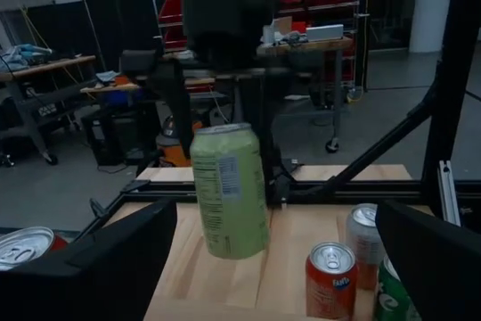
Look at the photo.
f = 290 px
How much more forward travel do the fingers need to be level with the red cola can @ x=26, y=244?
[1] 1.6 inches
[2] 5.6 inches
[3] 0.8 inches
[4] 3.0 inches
4
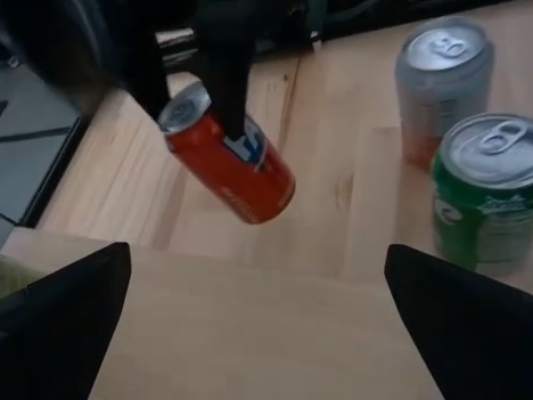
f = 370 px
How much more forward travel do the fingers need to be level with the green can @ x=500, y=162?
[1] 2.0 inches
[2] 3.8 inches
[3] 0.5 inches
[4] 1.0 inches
2
